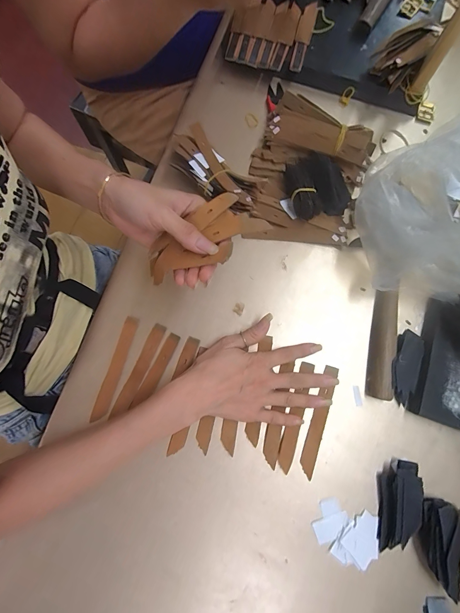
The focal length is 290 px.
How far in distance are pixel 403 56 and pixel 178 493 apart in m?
0.603

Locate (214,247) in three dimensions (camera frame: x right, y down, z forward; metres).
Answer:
(-0.013, -0.051, 0.258)

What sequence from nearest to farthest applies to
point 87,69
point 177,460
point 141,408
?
point 141,408, point 177,460, point 87,69

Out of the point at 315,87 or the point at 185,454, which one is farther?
the point at 315,87

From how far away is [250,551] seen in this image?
1.039 ft

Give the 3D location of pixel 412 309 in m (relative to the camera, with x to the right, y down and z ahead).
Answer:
(0.229, 0.004, 0.369)

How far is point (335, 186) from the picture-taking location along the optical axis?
14.52 inches

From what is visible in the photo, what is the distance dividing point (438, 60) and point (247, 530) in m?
0.605

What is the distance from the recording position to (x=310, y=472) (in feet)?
1.092

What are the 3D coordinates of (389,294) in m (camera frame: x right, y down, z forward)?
(0.194, -0.014, 0.359)

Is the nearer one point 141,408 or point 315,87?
point 141,408

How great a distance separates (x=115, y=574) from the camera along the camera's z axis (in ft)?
1.023

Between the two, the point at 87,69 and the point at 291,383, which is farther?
the point at 87,69

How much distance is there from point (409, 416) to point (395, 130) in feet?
1.276

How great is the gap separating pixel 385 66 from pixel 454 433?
0.474 m

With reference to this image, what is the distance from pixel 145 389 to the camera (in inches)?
13.97

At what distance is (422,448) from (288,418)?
0.524 feet

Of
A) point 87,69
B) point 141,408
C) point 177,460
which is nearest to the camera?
point 141,408

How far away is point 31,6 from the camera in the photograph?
37.7 cm

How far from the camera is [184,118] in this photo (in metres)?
0.437

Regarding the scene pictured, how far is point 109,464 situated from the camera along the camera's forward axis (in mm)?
297

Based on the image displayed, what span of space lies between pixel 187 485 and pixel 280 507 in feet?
0.347

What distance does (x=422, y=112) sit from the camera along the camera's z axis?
0.427 metres
